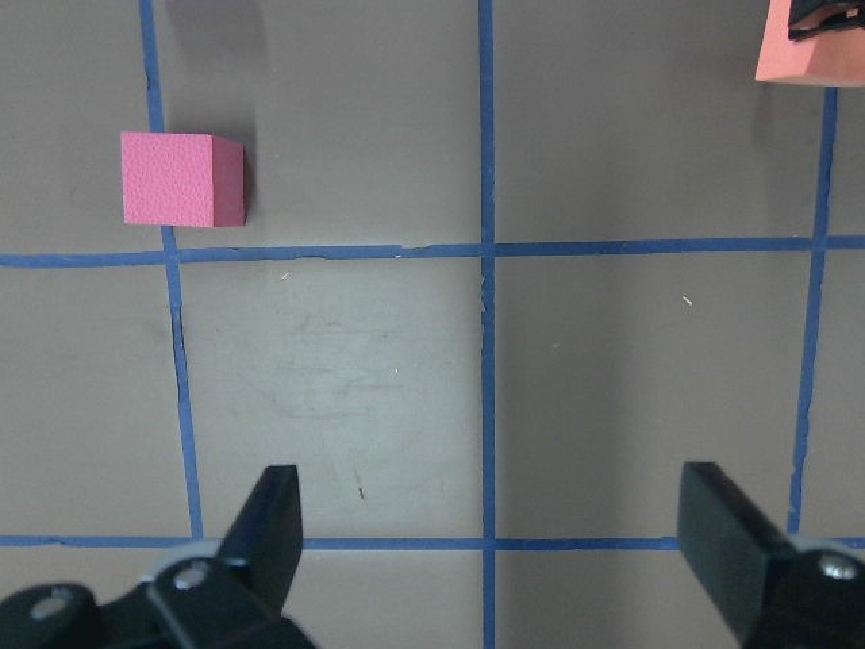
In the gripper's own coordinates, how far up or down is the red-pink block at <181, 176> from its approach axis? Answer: Up by 80 millimeters.
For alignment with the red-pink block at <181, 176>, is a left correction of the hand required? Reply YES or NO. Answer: YES.
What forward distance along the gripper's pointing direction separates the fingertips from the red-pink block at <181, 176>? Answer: 267 millimeters.
